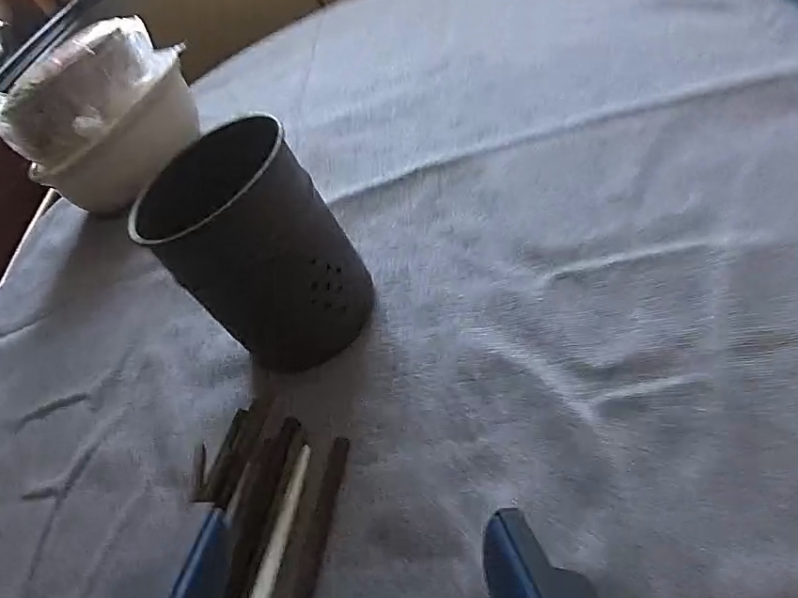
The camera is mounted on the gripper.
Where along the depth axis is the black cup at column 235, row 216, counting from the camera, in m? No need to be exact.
about 0.21m
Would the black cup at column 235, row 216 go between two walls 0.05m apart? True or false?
false
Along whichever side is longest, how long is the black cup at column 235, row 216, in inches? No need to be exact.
about 5in
